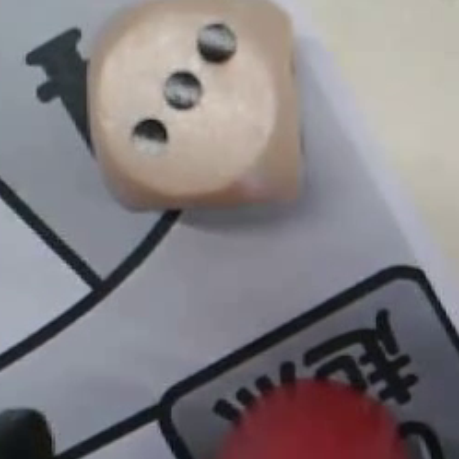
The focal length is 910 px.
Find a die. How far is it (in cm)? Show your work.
Pixel: (192, 83)
Endpoints: (90, 107), (297, 95)
Size in pixels = sqrt((297 - 90)^2 + (107 - 95)^2) = 207 px
True size ≈ 3.0 cm
Depth = focal length * true size / size in pixels = 910 * 3.0 / 207 = 13.2 cm
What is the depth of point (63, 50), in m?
0.160
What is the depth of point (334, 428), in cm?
13.0
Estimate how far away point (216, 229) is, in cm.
16.0
